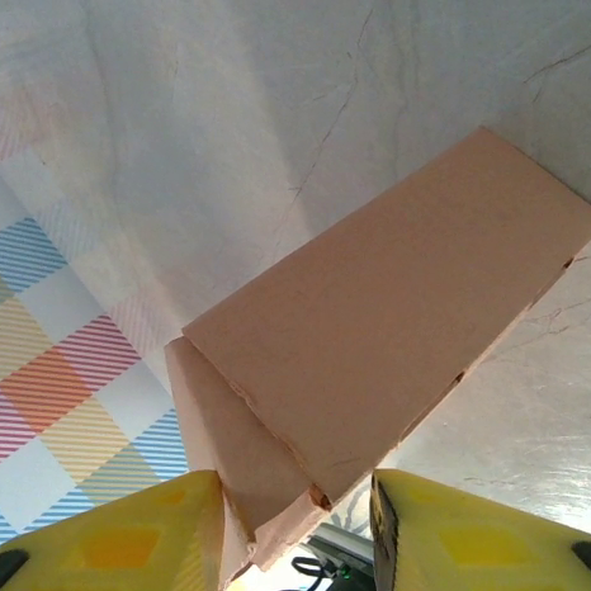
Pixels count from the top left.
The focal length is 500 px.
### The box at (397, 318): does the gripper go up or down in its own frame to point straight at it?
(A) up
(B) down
A

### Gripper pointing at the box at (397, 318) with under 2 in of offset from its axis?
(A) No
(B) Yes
B

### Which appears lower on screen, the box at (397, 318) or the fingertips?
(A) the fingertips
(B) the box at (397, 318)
A

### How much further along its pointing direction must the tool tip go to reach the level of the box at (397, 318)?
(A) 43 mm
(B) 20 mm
B

